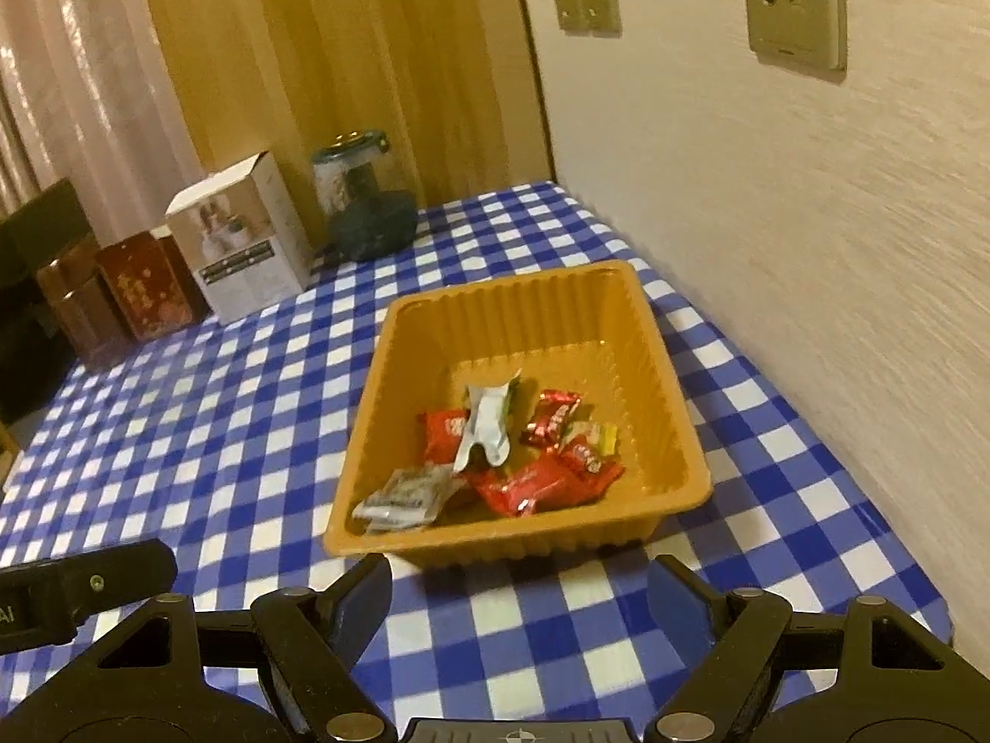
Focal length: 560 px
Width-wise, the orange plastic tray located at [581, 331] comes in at 0.212 meters.
